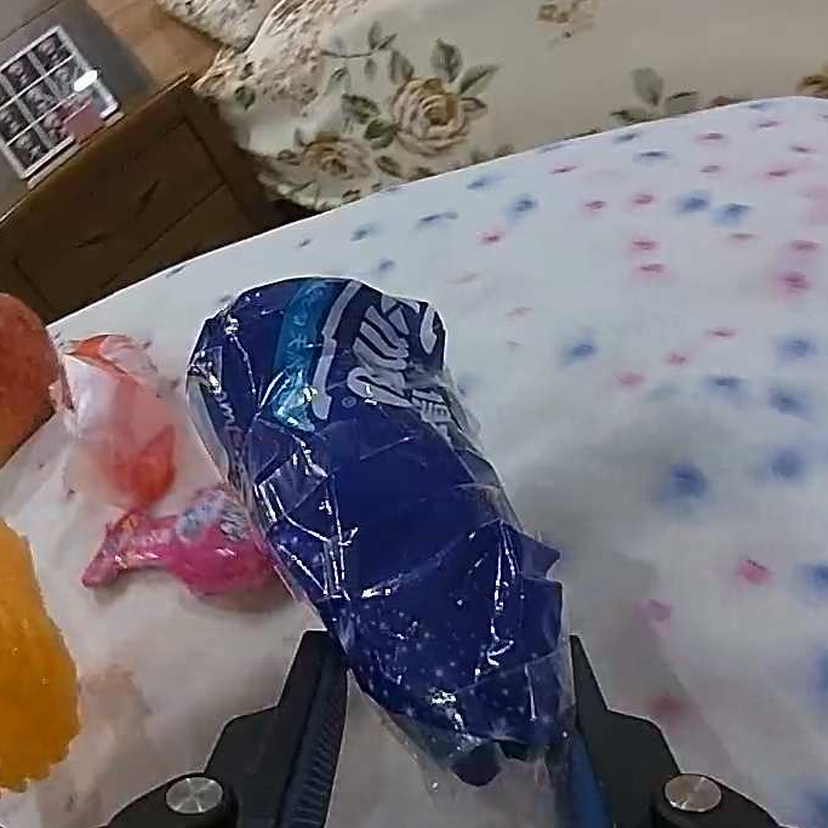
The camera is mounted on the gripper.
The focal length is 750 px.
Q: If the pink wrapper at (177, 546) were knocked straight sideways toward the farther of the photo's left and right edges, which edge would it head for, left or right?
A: Right
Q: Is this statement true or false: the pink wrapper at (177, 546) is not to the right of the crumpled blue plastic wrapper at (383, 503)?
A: True
